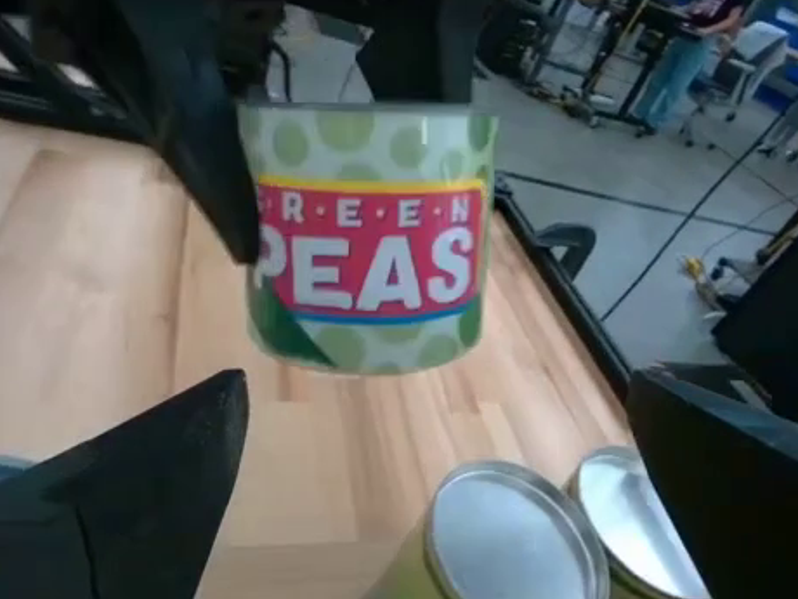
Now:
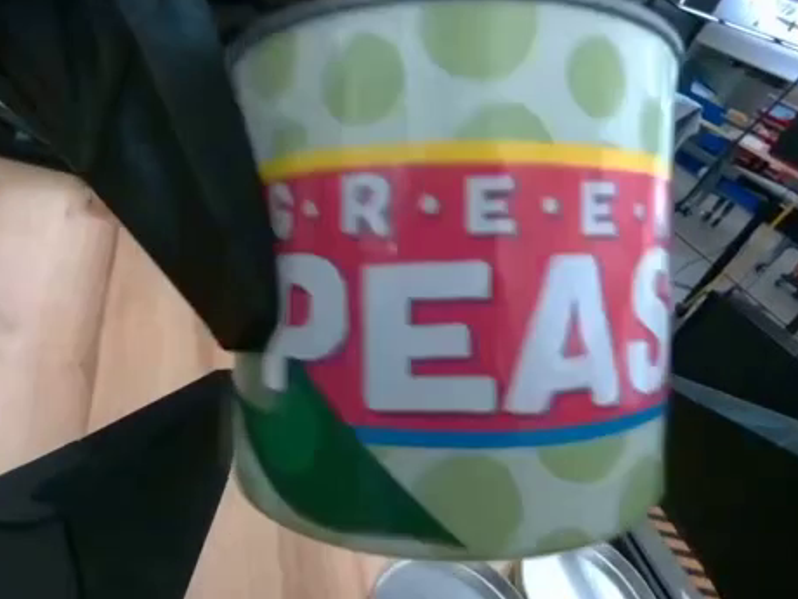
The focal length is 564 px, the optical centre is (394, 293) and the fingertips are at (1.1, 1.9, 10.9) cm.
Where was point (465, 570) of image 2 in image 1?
[521, 483]
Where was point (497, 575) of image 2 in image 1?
[553, 488]
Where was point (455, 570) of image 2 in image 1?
[512, 483]
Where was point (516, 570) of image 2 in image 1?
[573, 486]
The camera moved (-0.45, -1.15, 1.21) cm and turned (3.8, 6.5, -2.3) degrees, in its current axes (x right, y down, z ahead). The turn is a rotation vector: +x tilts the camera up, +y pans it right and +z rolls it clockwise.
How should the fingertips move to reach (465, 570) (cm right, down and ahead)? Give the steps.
In image 1: (521, 483)
Lens distortion: small
With the camera's turn undone = (521, 483) rotated by (-3.8, -6.5, 2.3) degrees = (449, 526)
Disparity in y = 526 - 570 = -44 px
Pixels from centre = 526 - 293 = 233 px
Depth = (focal length · move down - pixels from centre · move ahead) / disparity = (564 · (-1.15) - 233 · 1.21) / (-44) = (-648.6 - 281.93) / (-44) = -930.53 / (-44) = 21.1 cm
Right of the camera = (x - centre x) · depth / focal length = (465 - 394) · 21.1 / 564 = 2.7 cm
Down from the camera = (y - centre y) · depth / focal length = (570 - 293) · 21.1 / 564 = 10.4 cm
From the fingertips = (right, down, depth) - fingertips = (2.7, 10.4, 21.1) - (1.1, 1.9, 10.9) = (1.6, 8.5, 10.2) cm
Between the fingers? no
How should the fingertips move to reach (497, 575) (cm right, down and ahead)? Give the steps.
In image 1: (553, 488)
Lens distortion: small
With the camera's turn undone = (553, 488) rotated by (-3.8, -6.5, 2.3) degrees = (480, 531)
Disparity in y = 531 - 575 = -44 px
Pixels from centre = 531 - 293 = 238 px
Depth = (focal length · move down - pixels from centre · move ahead) / disparity = (564 · (-1.15) - 238 · 1.21) / (-44) = (-648.6 - 287.98) / (-44) = -936.58 / (-44) = 21.3 cm
Right of the camera = (x - centre x) · depth / focal length = (497 - 394) · 21.3 / 564 = 3.9 cm
Down from the camera = (y - centre y) · depth / focal length = (575 - 293) · 21.3 / 564 = 10.7 cm
From the fingertips = (right, down, depth) - fingertips = (3.9, 10.7, 21.3) - (1.1, 1.9, 10.9) = (2.8, 8.8, 10.4) cm
Between the fingers? no
